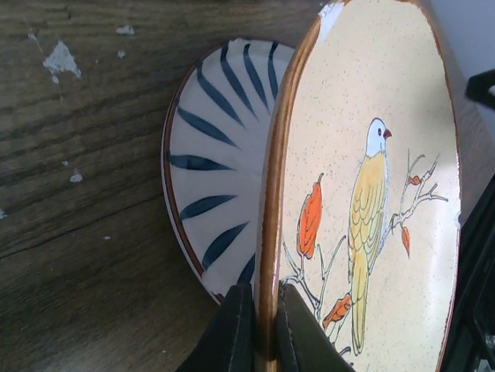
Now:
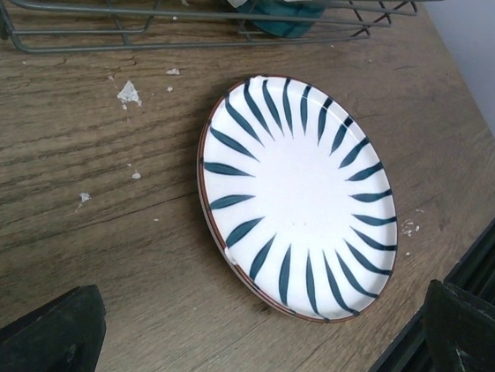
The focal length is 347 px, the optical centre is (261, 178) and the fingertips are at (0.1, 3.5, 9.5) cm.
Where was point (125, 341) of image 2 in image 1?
out of view
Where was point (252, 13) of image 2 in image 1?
out of view
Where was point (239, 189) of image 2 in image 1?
[217, 188]
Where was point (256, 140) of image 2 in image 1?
[236, 122]
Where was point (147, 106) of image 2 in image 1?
[90, 78]
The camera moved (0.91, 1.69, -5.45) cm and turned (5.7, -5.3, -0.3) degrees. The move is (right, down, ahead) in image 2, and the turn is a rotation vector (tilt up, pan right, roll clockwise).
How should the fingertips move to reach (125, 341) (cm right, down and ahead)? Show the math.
Match in image 1: out of view, so can't triangulate
Depth by eye ≈ 18.1 cm
Right of the camera = (x − centre x) × depth / focal length = (125 − 261) × 18.1 / 347 = -7.1 cm
Down from the camera = (y − centre y) × depth / focal length = (341 − 178) × 18.1 / 347 = 8.5 cm
From the fingertips = (right, down, depth) − fingertips = (-7.1, 8.5, 18.1) − (0.1, 3.5, 9.5) = (-7.2, 5.0, 8.6) cm
Would closing now pinch that exact spot? no
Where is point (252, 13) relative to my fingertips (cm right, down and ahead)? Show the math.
Match in image 1: out of view, so can't triangulate
Depth by eye ≈ 28.6 cm
Right of the camera = (x − centre x) × depth / focal length = (252 − 261) × 28.6 / 347 = -0.7 cm
Down from the camera = (y − centre y) × depth / focal length = (13 − 178) × 28.6 / 347 = -13.6 cm
From the fingertips = (right, down, depth) − fingertips = (-0.7, -13.6, 28.6) − (0.1, 3.5, 9.5) = (-0.8, -17.1, 19.1) cm
Would closing now pinch that exact spot? no
